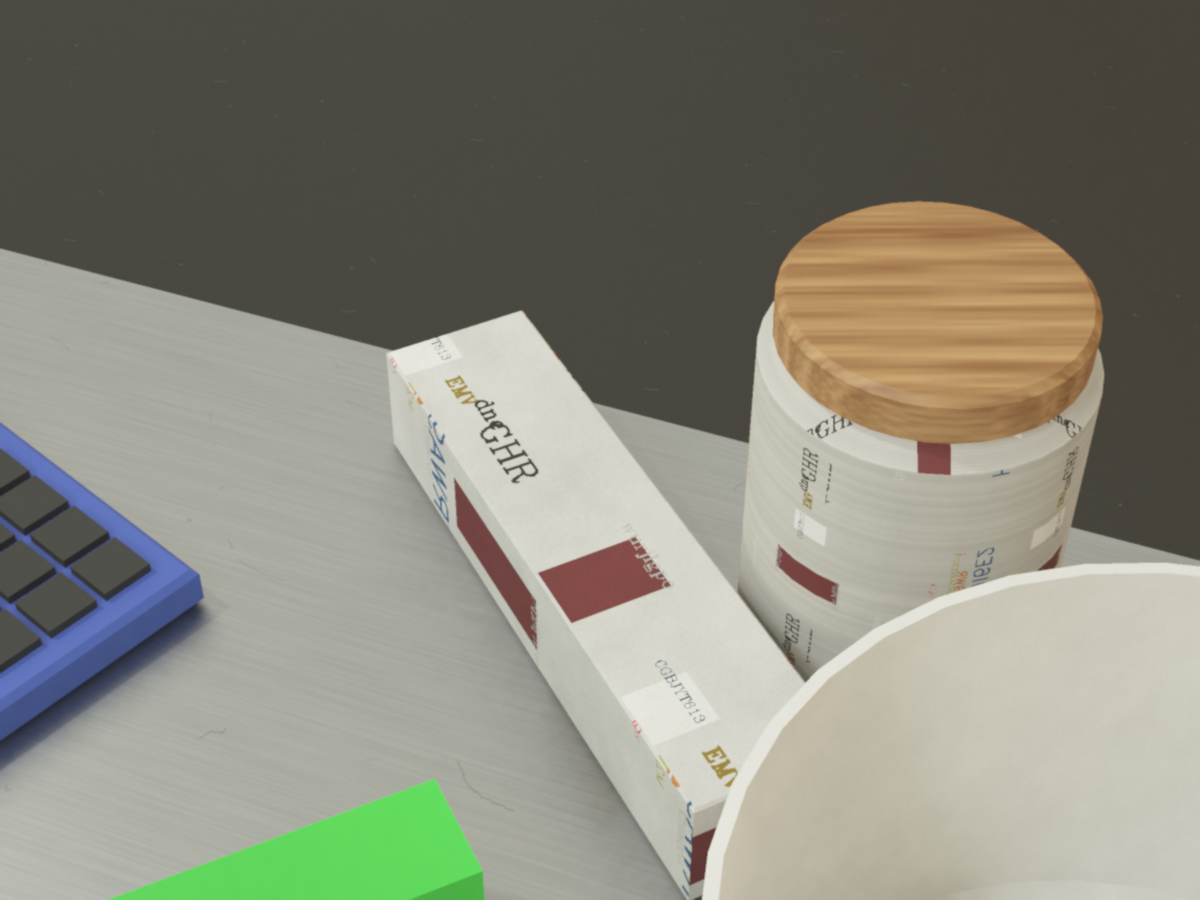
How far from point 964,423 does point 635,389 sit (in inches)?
59.99

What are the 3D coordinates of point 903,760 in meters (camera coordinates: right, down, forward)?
(0.070, 0.071, 0.461)

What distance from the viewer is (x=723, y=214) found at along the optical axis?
86.78 inches

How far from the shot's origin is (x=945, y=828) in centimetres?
48.9

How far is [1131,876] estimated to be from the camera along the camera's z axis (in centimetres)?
51.0

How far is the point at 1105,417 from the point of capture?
1.97 m

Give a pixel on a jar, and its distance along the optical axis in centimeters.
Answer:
[913, 419], 47.2 centimeters

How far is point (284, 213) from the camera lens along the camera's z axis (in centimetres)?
220.1

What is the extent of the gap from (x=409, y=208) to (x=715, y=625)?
172.4 centimetres

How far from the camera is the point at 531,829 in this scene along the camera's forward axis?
52.9 centimetres

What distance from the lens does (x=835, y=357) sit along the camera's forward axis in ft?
1.57

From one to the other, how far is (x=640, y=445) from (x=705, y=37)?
6.242 ft

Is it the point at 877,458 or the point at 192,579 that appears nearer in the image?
the point at 877,458

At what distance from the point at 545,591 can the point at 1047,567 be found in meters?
0.13

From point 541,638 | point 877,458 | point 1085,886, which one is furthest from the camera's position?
point 541,638

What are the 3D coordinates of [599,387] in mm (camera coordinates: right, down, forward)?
(-1, -62, 1995)

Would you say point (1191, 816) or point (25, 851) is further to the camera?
point (25, 851)

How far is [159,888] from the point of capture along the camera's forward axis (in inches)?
18.37
